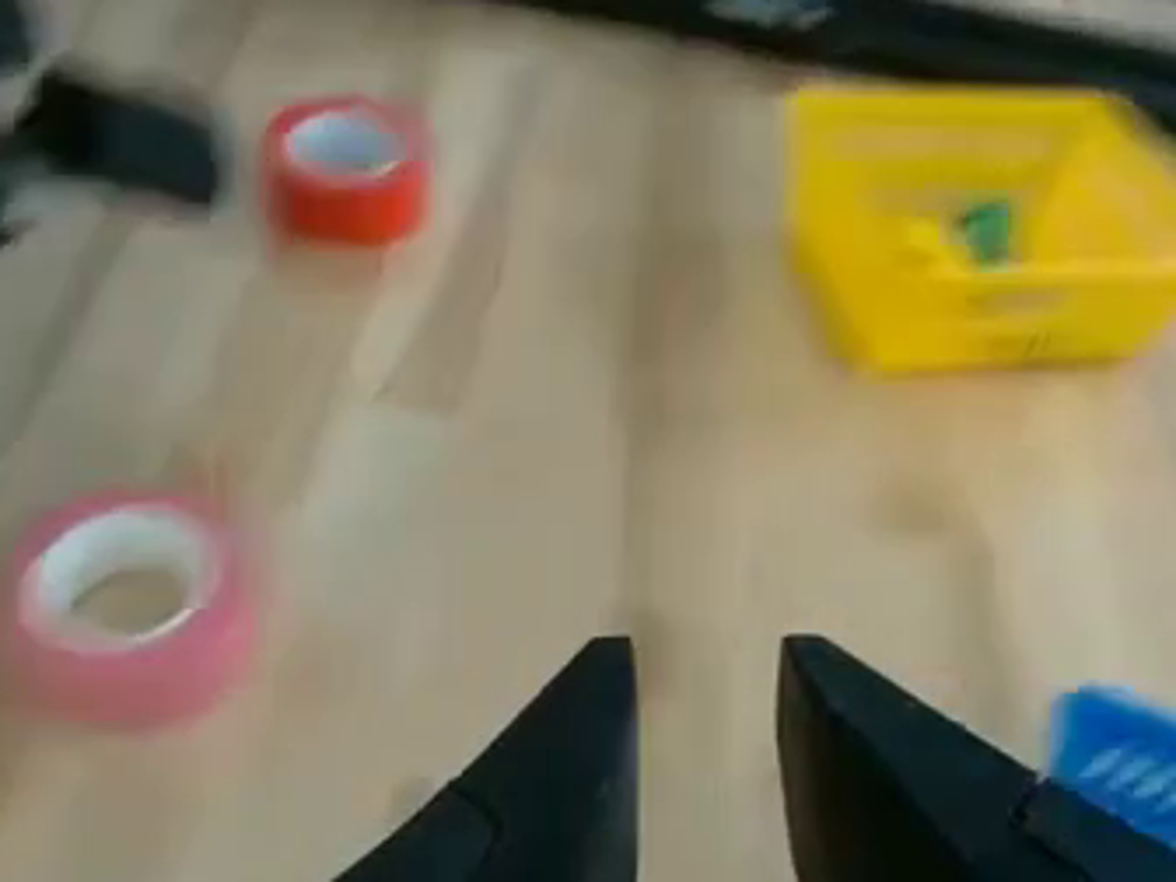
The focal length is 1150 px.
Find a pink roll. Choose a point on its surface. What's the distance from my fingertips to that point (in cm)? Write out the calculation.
Where the fingertips would meet: pixel (735, 701), depth ~ 10.9 cm
Pink roll: pixel (127, 680), depth ~ 27.3 cm
Ahead = object depth - fingertip depth = 27.3 - 10.9 = 16.4 cm
Right of the fingertips ~ -12.9 cm
Down from the fingertips ~ 2.3 cm
Straight-line distance = sqrt(ahead**2 + right**2 + down**2) = sqrt(16.4**2 + (-12.9)**2 + 2.3**2) = 21.0 cm
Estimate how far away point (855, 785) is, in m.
0.090
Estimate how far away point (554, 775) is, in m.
0.079
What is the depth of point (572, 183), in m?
0.466
